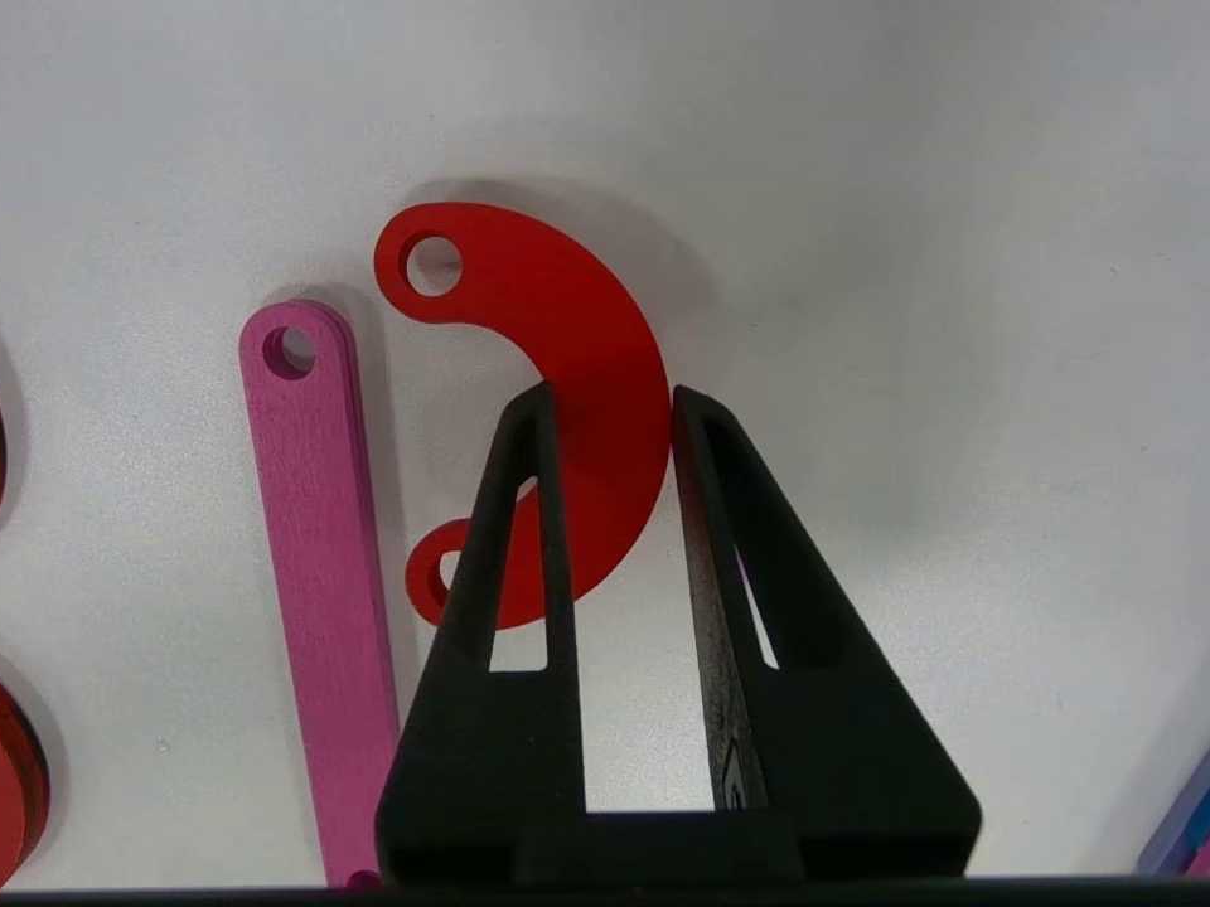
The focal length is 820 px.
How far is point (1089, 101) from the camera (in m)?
0.123
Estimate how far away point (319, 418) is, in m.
0.141
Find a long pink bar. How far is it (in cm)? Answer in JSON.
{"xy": [305, 411], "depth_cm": 14.1}
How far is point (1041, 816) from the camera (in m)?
0.158
